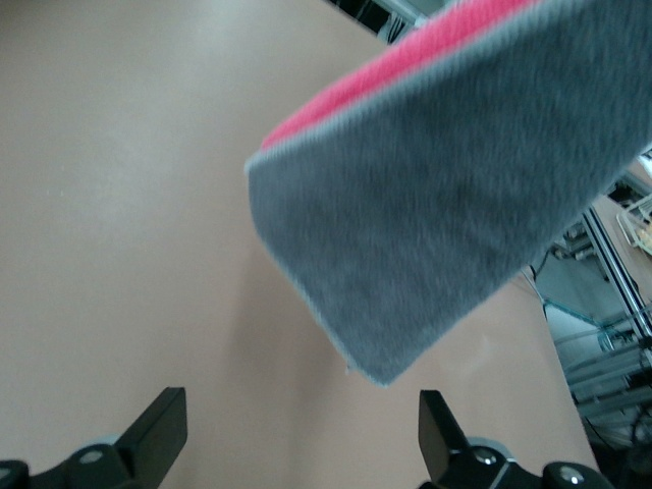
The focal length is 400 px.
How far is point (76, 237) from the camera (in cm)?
43.6
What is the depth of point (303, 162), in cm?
25.5
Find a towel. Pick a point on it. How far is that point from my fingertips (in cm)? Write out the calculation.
Where the fingertips would meet: pixel (304, 398), depth ≈ 16.4 cm
Towel: pixel (433, 170), depth ≈ 22.7 cm
Ahead = object depth - fingertip depth = 22.7 - 16.4 = 6.3 cm
Right of the fingertips ≈ 7.0 cm
Down from the fingertips ≈ -10.7 cm
Straight-line distance = √(ahead² + right² + down²) = √(6.3² + 7.0² + (-10.7)²) = 14.3 cm
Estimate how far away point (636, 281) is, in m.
1.53
